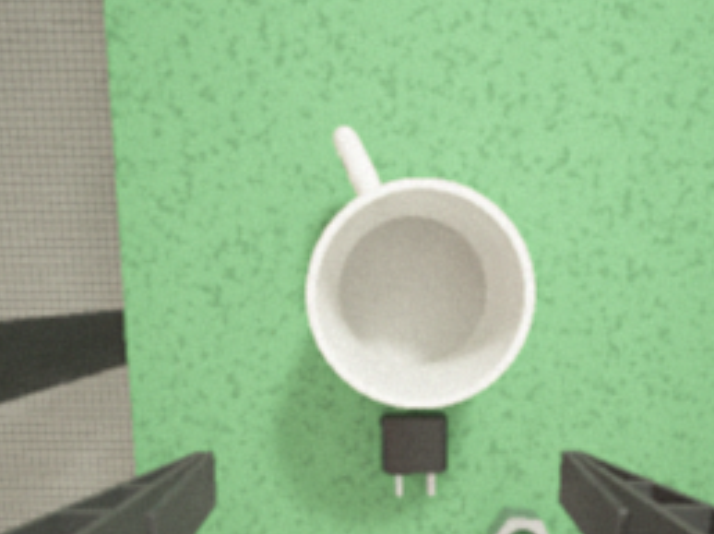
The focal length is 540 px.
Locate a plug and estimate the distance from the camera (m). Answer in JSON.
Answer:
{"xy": [413, 446], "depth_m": 0.296}

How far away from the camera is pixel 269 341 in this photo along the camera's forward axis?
322mm

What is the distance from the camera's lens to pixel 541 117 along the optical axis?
31.5 centimetres

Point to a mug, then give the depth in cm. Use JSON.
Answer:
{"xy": [419, 289], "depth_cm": 31.2}

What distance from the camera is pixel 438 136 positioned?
319 millimetres

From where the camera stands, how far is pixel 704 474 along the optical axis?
0.983 feet

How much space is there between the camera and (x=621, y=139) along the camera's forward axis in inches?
12.25

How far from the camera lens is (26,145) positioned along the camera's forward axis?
1222mm

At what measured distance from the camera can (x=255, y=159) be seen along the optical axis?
32.6 cm

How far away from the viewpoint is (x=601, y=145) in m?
0.312
